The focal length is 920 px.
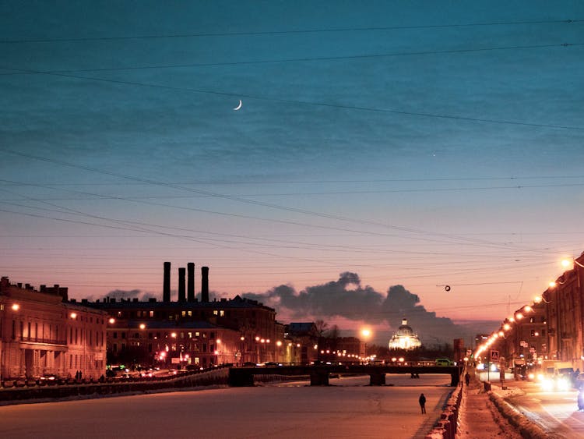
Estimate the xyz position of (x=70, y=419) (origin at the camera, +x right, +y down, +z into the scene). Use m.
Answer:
(-14.60, 13.14, 60.78)

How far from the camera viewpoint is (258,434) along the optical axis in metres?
48.3

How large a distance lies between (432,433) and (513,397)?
54.6 metres

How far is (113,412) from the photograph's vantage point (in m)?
70.2

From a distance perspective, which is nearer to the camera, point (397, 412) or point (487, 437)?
point (487, 437)

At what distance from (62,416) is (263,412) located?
1625cm

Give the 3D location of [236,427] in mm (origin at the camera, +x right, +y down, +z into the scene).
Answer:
(-3268, 12205, 54125)

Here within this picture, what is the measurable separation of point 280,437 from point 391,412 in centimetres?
2566

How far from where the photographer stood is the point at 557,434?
36.4m

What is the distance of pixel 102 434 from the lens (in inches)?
1854

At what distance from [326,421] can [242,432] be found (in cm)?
1098

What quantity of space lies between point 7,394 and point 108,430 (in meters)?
32.5

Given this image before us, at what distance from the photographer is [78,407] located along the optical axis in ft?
254

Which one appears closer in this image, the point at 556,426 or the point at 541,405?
the point at 556,426

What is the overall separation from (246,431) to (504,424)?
14.0 metres

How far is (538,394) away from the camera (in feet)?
260

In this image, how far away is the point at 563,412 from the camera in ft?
168

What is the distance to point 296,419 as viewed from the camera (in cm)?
6312

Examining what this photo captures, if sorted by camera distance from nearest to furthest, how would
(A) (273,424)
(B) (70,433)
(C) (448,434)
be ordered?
1. (C) (448,434)
2. (B) (70,433)
3. (A) (273,424)

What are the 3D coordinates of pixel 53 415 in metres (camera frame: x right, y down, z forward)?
(-16.86, 13.81, 65.12)

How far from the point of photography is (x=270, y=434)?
4809cm

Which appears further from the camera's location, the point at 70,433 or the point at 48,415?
the point at 48,415

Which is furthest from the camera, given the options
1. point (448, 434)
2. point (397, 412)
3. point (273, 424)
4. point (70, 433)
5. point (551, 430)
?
point (397, 412)
